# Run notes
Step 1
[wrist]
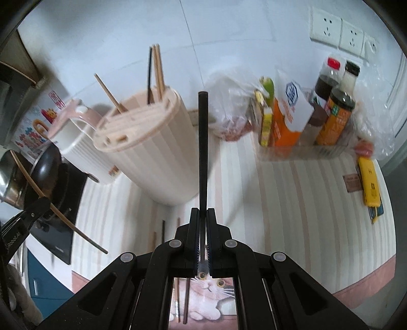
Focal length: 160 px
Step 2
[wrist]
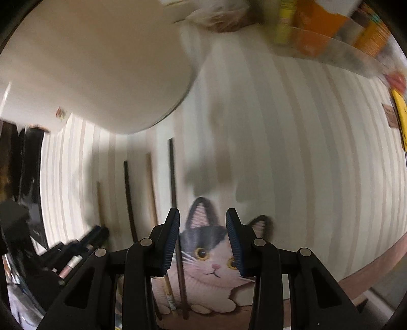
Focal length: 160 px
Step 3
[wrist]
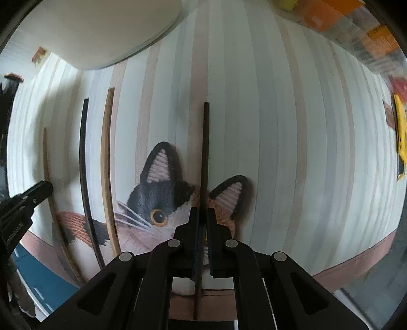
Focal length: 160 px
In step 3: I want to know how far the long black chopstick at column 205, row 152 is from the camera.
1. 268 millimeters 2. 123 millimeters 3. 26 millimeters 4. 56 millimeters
2

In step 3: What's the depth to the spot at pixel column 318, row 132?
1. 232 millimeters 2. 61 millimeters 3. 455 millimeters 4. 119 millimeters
4

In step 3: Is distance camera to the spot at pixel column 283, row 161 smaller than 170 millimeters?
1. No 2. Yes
2

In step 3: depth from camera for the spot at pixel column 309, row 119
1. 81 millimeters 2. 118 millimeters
2

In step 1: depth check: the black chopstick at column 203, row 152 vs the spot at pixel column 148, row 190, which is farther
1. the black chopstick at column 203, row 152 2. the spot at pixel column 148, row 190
2

